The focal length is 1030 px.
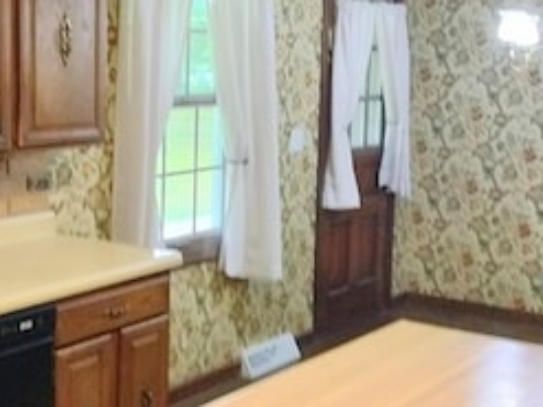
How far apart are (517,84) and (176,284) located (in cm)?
250

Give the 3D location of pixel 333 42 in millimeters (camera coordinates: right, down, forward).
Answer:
(319, -838, 5343)

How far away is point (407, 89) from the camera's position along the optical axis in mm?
5984

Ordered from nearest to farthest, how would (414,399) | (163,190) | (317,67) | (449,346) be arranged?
1. (414,399)
2. (449,346)
3. (163,190)
4. (317,67)

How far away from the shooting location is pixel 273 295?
5169 millimetres

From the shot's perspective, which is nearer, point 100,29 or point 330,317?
point 100,29

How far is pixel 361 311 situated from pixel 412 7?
183cm

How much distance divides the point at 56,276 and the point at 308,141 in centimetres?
234

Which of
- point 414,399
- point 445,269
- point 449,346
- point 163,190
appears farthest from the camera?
point 445,269

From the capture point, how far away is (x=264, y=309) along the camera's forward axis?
5114mm

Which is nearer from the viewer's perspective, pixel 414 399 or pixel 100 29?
pixel 414 399

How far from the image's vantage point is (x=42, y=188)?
12.6 feet

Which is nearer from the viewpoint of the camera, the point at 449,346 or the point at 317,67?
the point at 449,346

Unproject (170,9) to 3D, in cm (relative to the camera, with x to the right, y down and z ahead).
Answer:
(-41, -79, 413)

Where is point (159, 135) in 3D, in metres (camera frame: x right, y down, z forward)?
(-0.46, -0.28, 4.14)

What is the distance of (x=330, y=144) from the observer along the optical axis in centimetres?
540

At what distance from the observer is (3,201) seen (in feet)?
12.1

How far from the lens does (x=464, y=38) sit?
5997 mm

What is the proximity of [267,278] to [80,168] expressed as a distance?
3.96ft

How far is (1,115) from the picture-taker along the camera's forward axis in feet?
10.8

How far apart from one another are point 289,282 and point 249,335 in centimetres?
41

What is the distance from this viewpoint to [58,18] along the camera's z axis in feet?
11.3

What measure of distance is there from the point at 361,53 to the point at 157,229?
1.91 m
